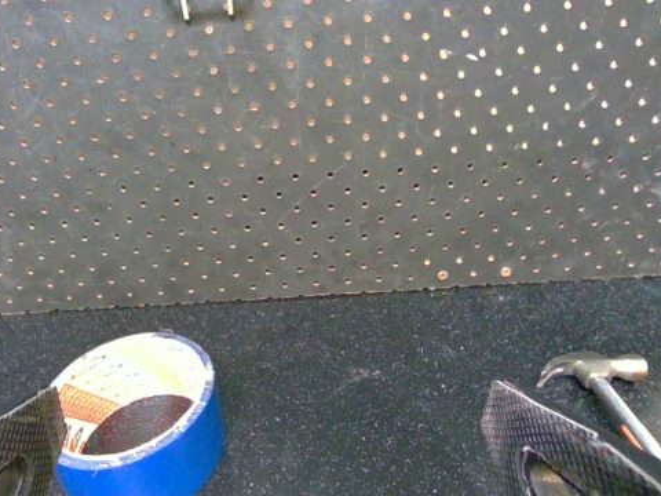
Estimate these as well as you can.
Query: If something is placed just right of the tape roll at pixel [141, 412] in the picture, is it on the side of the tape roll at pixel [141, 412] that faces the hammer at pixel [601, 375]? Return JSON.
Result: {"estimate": "yes"}
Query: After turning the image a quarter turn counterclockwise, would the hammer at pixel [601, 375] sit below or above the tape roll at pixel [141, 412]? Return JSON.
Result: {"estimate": "above"}
